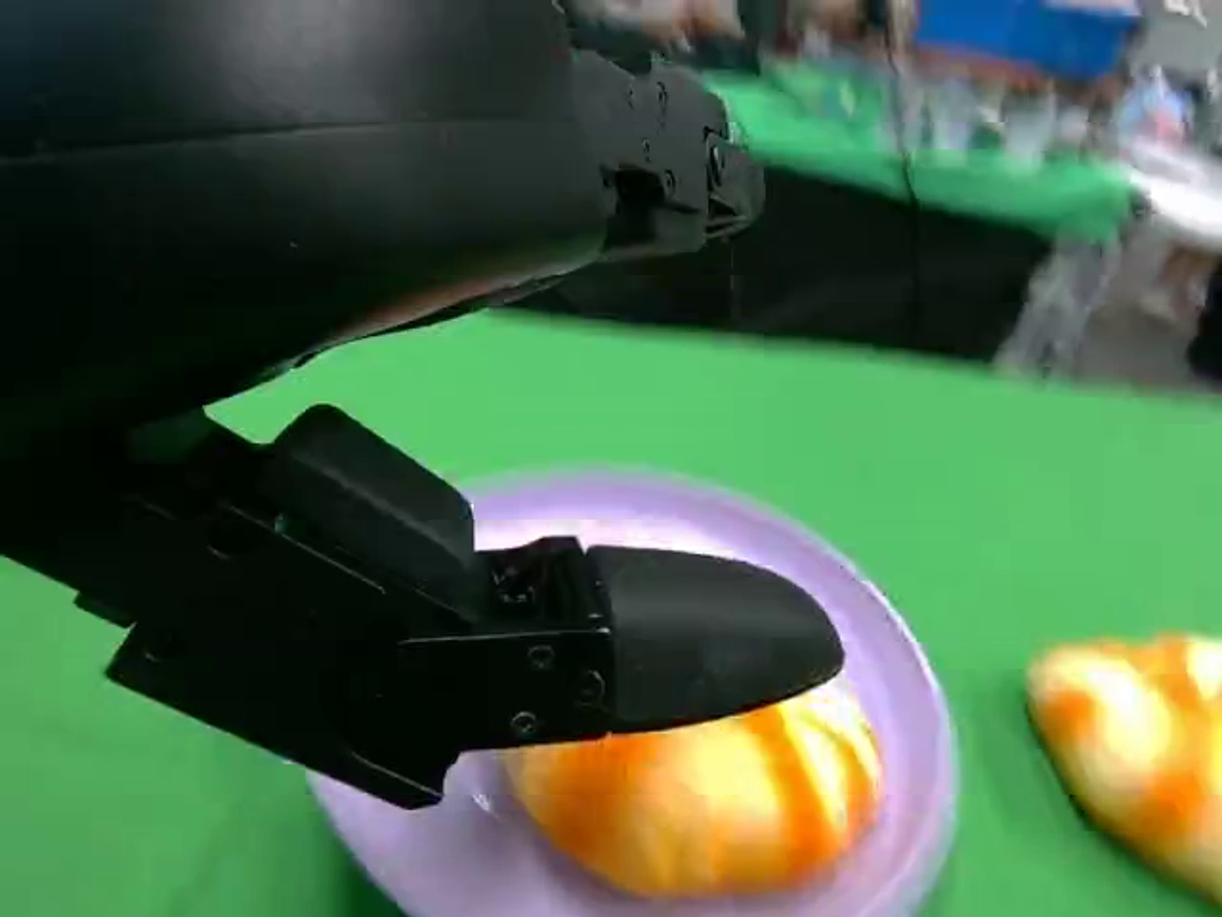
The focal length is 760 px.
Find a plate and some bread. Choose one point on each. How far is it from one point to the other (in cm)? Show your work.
Plate: pixel (464, 858), depth ≈ 18.9 cm
Bread: pixel (739, 803), depth ≈ 18.6 cm
Offset across the image ≈ 7.1 cm
Depth offset = 18.9 - 18.6 = 0.3 cm
Total distance = sqrt(offset across the image^2 + depth offset^2) = sqrt(7.1^2 + 0.3^2) = 7.1 cm
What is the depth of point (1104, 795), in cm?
22.9
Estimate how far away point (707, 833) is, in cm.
18.3
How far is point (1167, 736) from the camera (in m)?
0.230
